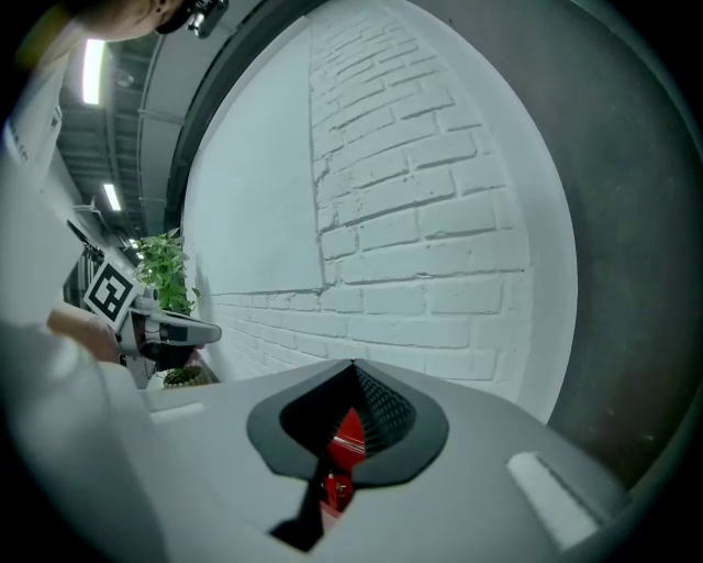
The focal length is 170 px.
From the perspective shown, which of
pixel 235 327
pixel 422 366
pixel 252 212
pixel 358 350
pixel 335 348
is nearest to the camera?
pixel 422 366

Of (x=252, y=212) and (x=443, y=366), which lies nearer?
(x=443, y=366)

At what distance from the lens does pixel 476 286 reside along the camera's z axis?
0.721ft

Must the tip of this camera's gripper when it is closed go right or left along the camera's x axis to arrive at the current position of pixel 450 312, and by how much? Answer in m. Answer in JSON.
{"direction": "right", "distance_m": 0.166}

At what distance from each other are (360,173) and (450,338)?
35.0 cm

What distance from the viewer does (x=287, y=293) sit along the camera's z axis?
45.5cm

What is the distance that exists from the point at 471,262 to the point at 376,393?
0.236 metres

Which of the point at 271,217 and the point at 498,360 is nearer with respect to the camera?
the point at 498,360

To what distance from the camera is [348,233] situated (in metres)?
0.332

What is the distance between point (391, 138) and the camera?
0.856 ft

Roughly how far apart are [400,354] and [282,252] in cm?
39.1

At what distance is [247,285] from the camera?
0.588 meters

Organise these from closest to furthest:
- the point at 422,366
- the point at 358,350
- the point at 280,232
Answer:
the point at 422,366
the point at 358,350
the point at 280,232

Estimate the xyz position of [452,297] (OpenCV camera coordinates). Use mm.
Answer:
(158, 31, 241)

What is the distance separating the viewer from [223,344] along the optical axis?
921mm

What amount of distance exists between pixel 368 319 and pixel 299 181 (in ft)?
1.257

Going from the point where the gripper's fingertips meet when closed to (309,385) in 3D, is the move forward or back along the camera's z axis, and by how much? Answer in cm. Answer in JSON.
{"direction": "back", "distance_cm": 3.3}

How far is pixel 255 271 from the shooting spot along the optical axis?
543 mm

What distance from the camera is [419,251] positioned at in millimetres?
263

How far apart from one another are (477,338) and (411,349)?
11.5 cm

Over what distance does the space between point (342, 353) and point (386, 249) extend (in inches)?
10.06

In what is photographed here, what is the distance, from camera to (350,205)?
32.3 centimetres

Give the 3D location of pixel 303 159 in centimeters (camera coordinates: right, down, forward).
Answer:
(-13.0, -31.4, 37.7)

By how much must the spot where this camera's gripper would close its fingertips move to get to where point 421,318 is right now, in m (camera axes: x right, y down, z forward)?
(0.125, 0.016, 0.163)

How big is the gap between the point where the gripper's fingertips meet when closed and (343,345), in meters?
0.278

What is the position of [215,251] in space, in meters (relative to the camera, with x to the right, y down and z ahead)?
(-0.790, -0.156, 0.795)

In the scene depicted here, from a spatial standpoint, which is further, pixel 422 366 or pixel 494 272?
pixel 422 366
